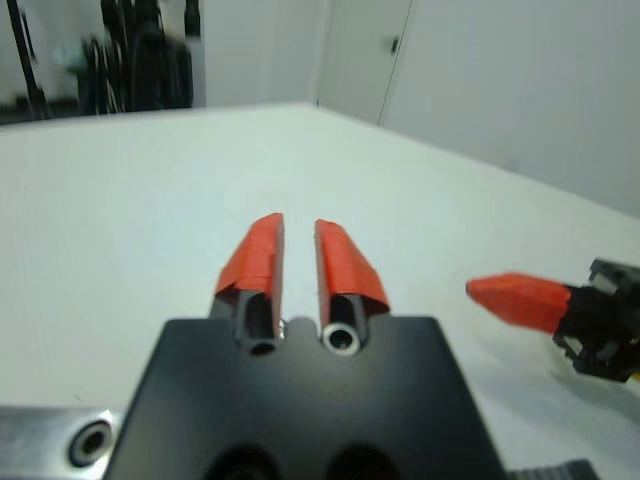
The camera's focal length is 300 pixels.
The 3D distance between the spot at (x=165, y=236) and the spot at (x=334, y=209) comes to 21 cm.
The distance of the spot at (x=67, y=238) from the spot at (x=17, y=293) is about 7 cm.
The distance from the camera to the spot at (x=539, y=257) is 38 cm.
